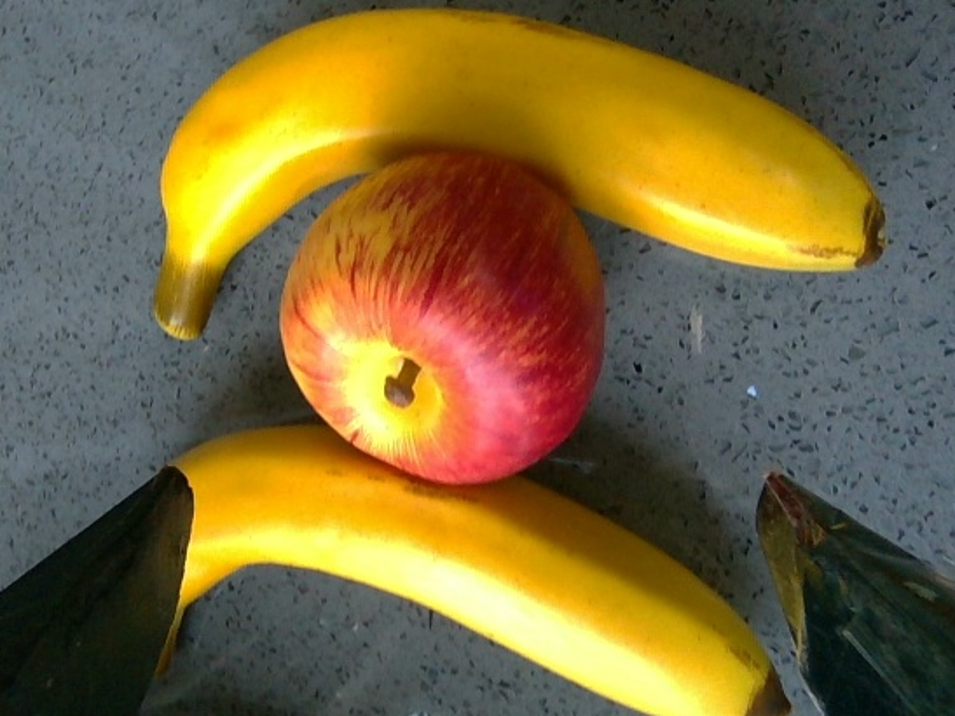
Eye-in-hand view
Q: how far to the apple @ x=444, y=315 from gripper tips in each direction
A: left by 0.1 cm; up by 0.9 cm; forward by 3.9 cm
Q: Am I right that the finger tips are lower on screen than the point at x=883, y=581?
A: no
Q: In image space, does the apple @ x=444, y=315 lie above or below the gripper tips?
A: above
